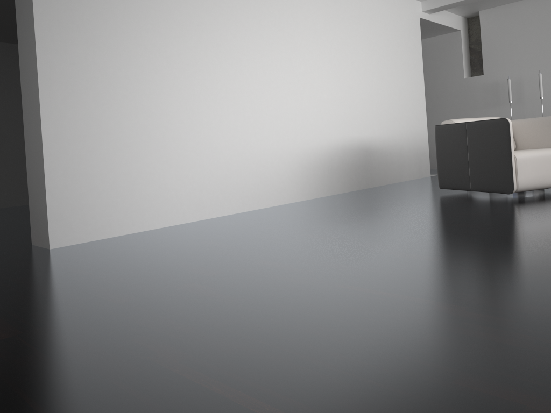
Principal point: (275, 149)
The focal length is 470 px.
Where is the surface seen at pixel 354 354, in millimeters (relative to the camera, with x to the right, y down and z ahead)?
(201, 522, 1208)

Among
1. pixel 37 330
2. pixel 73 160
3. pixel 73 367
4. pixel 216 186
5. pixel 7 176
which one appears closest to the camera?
pixel 73 367

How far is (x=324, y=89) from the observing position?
5.09m

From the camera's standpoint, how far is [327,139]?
5.09m

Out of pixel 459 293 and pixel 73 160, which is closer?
pixel 459 293

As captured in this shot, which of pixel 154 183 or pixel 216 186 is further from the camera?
pixel 216 186

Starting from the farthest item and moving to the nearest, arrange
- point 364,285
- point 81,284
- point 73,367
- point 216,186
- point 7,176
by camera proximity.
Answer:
point 7,176 > point 216,186 > point 81,284 > point 364,285 > point 73,367

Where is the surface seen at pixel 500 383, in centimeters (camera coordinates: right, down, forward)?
(48, 50, 102)

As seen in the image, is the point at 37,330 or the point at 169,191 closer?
the point at 37,330

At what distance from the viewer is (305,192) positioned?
4791 millimetres

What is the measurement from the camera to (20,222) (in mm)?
4602

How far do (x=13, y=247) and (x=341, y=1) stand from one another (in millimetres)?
4100

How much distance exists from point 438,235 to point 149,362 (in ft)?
6.00

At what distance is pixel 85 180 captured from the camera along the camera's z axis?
3.20m

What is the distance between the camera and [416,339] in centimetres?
127

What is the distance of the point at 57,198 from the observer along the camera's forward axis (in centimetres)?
306

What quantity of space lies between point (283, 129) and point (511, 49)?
15.0 feet

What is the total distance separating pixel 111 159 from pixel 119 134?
0.64 feet

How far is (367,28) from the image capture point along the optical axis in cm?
576

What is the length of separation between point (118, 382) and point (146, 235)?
222 cm

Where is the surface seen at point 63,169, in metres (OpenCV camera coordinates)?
(-1.39, 0.13, 3.10)

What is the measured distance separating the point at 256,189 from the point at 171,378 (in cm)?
318

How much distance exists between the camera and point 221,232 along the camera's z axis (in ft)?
10.6
